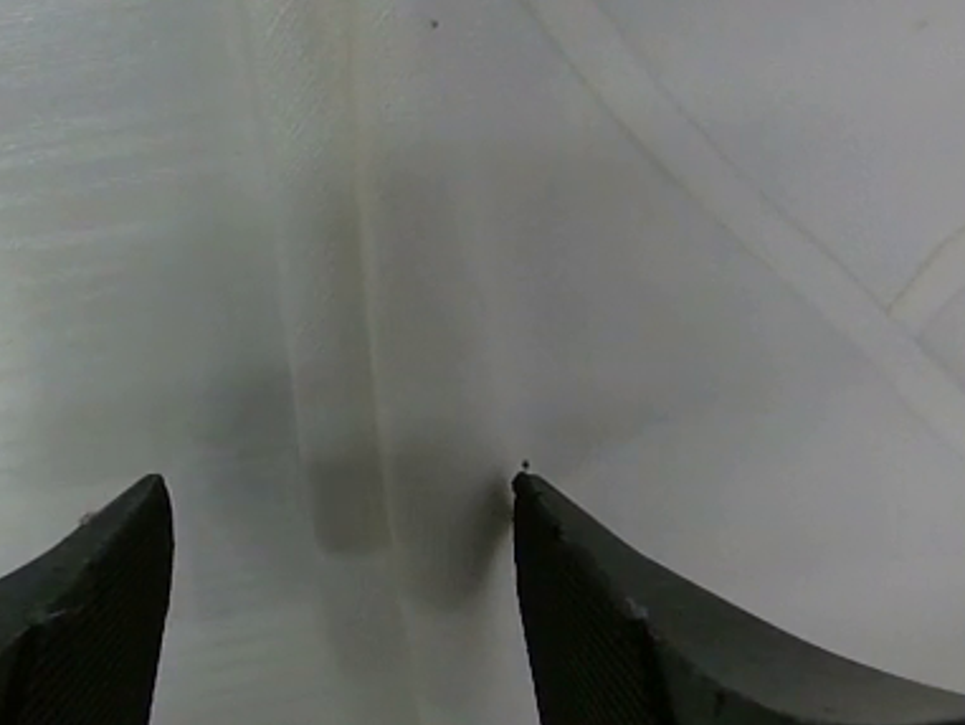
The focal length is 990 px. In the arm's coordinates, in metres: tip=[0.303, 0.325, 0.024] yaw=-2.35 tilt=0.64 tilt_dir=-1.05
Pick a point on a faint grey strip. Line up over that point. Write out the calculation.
Faint grey strip: at (350, 477)
Going straight down, the gripper lands at: (321, 471)
Error right in the image ≈ 0.005 m
Error up in the image ≈ -0.002 m
Image right, in the arm's axes = (cos(yaw), sin(yaw)) = (cos(-2.35), sin(-2.35)) = (-0.703, -0.711)
Image up, in the arm's axes = (-sin(yaw), cos(yaw)) = (0.711, -0.703)
Move = error right · image right + error up · image up = 0.005 · (-0.703, -0.711) + (-0.002) · (0.711, -0.703) = (-0.005, -0.002) m
Target = tip + move = (0.303, 0.325) + (-0.005, -0.002) = (0.298, 0.323) m
Distance to move = √((-0.005)² + (-0.002)²) = 0.005 m
Lined up to begin with (within 0.02 m)? 0.005 < 0.02, so yes
